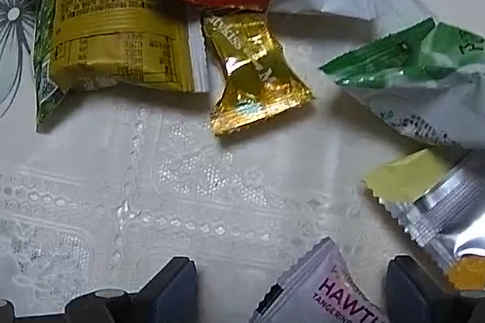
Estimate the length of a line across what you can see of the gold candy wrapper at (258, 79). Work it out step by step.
True size ≈ 3.6 cm
Edges: (252, 12), (262, 120)
Size in pixels = sqrt((262 - 252)^2 + (120 - 12)^2) = 108 px
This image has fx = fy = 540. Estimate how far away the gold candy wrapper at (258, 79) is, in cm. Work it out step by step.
Depth = focal length * true size / size in pixels = 540 * 3.6 / 108 = 18.0 cm
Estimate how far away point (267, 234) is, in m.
0.172
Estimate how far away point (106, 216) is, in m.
0.170
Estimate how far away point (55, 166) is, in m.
0.172
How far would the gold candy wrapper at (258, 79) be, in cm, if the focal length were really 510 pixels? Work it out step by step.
Depth = focal length * true size / size in pixels = 510 * 3.6 / 108 = 17.0 cm
